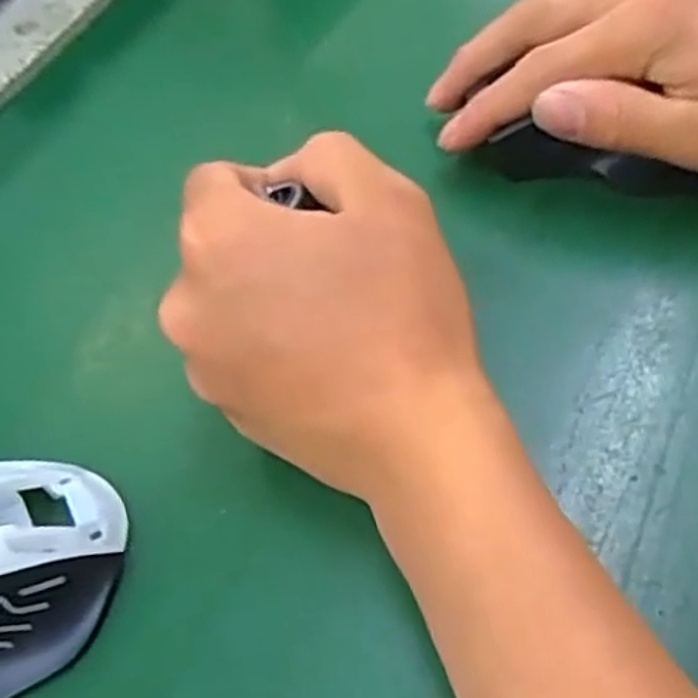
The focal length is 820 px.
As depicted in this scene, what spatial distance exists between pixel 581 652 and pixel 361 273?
0.374ft

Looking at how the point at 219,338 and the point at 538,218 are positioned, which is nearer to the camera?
the point at 219,338

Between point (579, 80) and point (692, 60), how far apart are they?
0.125 ft

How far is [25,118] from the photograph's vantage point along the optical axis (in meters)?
0.417

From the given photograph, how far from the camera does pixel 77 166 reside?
0.398m

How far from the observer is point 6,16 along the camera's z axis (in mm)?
481

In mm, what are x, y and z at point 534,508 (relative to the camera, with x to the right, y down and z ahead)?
(43, 37, 182)

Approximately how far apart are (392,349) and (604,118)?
141mm

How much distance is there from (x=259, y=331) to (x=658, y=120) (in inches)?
6.48

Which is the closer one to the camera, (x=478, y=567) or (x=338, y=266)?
(x=478, y=567)

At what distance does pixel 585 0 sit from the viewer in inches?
12.53

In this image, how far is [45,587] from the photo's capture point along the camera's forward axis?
23.1 centimetres

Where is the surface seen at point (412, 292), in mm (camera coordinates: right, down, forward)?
(18, -12, 220)

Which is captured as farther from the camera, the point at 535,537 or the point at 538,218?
the point at 538,218

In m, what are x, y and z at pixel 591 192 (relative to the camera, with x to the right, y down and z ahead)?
(0.097, -0.058, 0.329)

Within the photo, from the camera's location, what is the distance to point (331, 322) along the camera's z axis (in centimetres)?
21.8

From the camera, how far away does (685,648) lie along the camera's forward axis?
0.252m

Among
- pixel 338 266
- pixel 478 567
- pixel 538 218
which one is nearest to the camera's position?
pixel 478 567

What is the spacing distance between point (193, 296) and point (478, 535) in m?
0.100

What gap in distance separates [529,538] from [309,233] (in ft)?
0.330

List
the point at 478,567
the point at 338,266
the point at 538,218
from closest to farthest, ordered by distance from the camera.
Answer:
the point at 478,567
the point at 338,266
the point at 538,218

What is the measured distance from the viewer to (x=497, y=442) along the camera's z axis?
199mm

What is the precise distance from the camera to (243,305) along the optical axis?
223 mm
